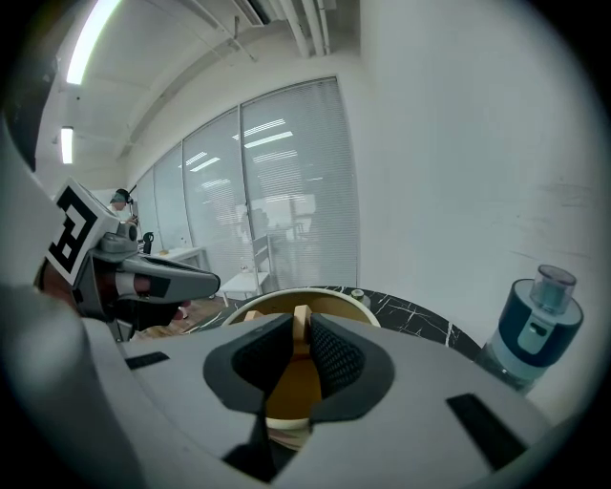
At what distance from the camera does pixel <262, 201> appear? About 4.5 ft from the camera.
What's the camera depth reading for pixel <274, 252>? Roughly 4.9 ft from the viewpoint.
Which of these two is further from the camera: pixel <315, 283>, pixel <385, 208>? That's pixel <315, 283>.
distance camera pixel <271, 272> I'd estimate 5.0 ft.
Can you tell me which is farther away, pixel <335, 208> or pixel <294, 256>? I think pixel <294, 256>.
